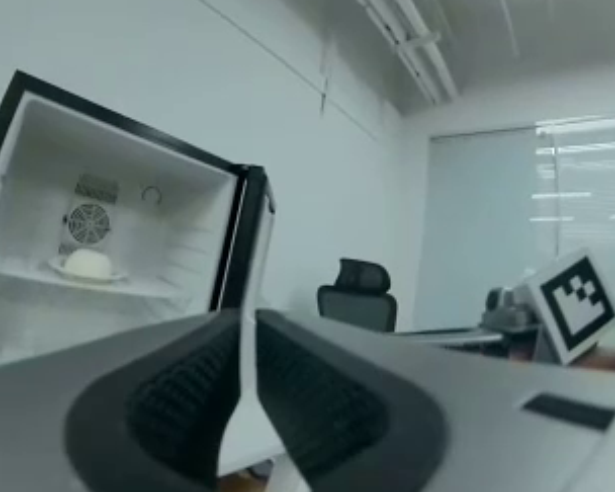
distance camera the surface at column 411, row 146
(Unit: metres) -> 2.88 m
Say the depth of the surface at column 336, row 49. (Unit: metres) -> 1.95 m
Tell me if the surface at column 488, row 207 is nearer to the camera than 1 m. -> no
what is distance of the surface at column 330, row 167 to the camera
(Unit: metres) -> 2.01 m
Would the surface at column 423, row 92 be farther from the viewpoint than the surface at column 19, row 100? -> yes
Is the surface at column 312, row 231 out past 3 m from the camera? -> no
